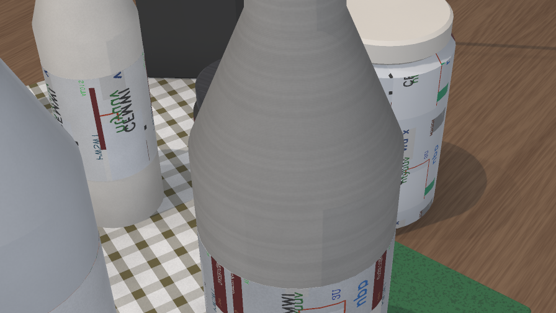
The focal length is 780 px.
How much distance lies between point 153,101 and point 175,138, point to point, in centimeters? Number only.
5.4
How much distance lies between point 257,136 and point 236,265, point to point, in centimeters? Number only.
5.3
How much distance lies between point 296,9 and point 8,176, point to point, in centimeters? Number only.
9.9
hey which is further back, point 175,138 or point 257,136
point 175,138
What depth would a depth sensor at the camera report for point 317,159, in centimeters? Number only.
24.0
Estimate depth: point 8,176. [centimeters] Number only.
23.2
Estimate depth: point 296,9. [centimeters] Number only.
22.5
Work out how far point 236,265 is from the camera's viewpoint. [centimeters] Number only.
26.9
